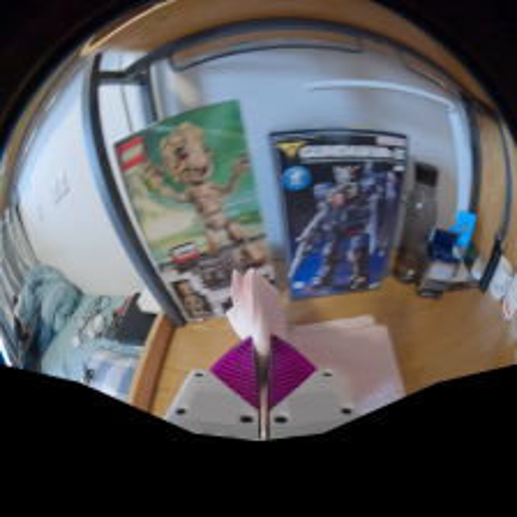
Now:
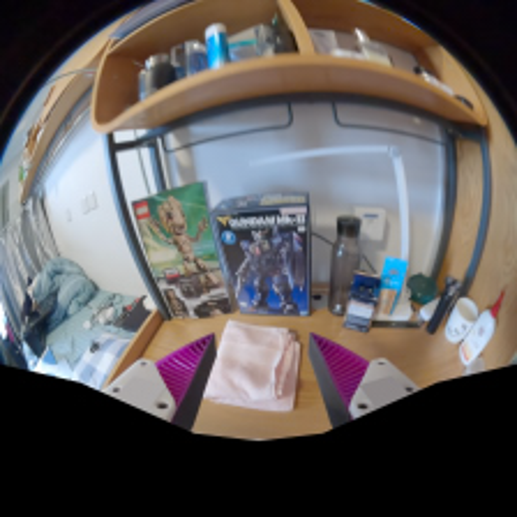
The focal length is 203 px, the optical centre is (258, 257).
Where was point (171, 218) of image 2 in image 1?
[185, 157]
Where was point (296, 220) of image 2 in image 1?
[394, 155]
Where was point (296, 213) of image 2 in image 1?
[394, 145]
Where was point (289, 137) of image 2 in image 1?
[335, 72]
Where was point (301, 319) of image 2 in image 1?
[369, 294]
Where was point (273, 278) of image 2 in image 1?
[352, 240]
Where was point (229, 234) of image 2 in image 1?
[299, 172]
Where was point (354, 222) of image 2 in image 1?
[435, 168]
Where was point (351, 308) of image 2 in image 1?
[433, 271]
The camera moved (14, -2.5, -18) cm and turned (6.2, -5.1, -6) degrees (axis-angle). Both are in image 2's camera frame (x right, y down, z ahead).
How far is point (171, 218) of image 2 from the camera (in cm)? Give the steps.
In image 1: (185, 157)
Lens distortion: too large to triangulate
Depth ≈ 43.9 cm
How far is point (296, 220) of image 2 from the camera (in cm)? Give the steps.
In image 1: (394, 155)
Lens distortion: too large to triangulate
Depth ≈ 37.0 cm
